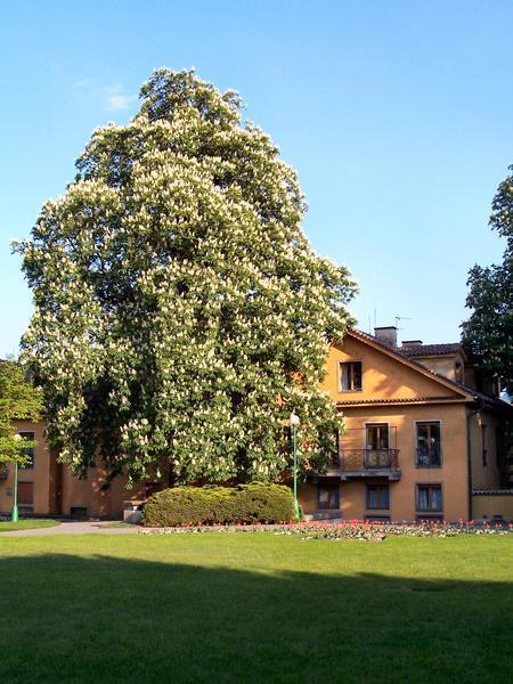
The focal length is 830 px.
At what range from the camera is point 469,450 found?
1532 inches

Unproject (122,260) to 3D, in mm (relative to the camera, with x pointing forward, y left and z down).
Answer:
(37125, 5979, -3638)

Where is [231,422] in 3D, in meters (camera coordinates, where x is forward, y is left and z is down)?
(35.03, 1.03, 3.38)

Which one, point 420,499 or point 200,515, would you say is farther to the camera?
point 420,499

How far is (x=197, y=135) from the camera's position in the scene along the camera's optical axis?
40.0 m

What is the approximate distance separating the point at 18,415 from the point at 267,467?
12.3 meters

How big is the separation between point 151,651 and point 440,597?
17.1 ft

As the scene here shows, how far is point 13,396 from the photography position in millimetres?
39656

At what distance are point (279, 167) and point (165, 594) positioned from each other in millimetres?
30552

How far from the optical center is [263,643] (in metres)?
9.55

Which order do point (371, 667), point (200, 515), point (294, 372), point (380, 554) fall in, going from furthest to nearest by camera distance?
point (294, 372), point (200, 515), point (380, 554), point (371, 667)

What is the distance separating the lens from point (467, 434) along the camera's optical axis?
39.0 meters

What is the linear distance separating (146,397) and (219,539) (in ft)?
38.2

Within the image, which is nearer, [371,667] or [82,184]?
[371,667]

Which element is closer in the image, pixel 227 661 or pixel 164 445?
pixel 227 661

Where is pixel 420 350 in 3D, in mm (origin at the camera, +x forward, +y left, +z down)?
(44125, -8679, 454)

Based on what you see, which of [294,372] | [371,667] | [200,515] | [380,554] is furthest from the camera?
[294,372]

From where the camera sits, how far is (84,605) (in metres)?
12.3

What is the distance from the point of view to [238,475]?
37000 mm

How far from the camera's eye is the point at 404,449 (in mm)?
40469

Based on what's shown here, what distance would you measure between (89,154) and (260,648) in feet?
119

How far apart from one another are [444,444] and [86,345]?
56.8 ft

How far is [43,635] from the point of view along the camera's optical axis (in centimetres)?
1017
